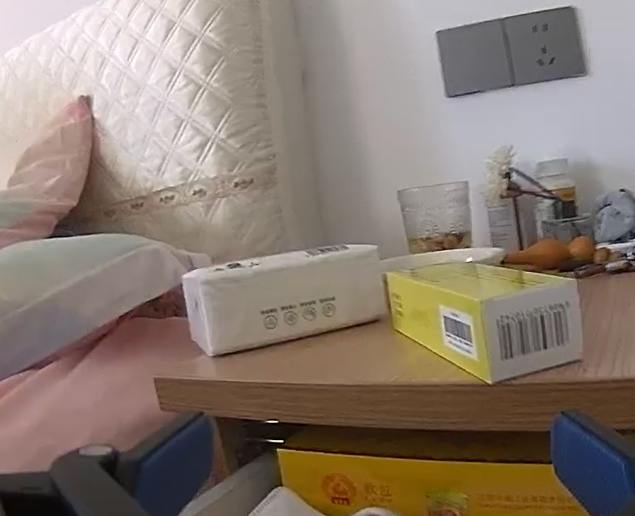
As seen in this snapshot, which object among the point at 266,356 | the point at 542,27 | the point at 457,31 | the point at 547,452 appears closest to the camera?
the point at 547,452

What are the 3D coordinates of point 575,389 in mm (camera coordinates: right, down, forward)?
(111, 57, 247)

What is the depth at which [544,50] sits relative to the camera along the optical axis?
2.118ft

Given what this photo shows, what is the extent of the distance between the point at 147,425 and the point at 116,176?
42.7 cm

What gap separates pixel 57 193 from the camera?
754 mm

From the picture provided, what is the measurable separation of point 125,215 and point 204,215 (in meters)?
0.13

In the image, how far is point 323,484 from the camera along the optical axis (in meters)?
0.36

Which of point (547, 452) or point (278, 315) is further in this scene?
point (278, 315)

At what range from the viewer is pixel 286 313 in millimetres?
422

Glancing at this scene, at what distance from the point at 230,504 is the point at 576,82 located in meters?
0.56

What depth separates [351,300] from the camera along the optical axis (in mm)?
438

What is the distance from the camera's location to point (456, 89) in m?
0.70

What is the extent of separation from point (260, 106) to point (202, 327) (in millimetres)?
382

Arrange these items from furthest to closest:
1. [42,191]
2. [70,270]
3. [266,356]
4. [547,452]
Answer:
[42,191]
[70,270]
[266,356]
[547,452]

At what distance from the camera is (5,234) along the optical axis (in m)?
0.65

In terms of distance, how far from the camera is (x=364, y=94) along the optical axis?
30.16 inches

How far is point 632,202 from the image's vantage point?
21.56 inches

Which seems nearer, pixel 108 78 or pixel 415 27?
pixel 415 27

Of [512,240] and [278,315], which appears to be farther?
[512,240]

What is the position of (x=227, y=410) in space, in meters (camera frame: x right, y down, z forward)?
(-0.054, 0.089, 0.356)

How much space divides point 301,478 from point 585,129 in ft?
1.64

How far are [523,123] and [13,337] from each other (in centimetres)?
57.6

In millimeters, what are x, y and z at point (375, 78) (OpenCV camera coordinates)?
(70, -226, 756)
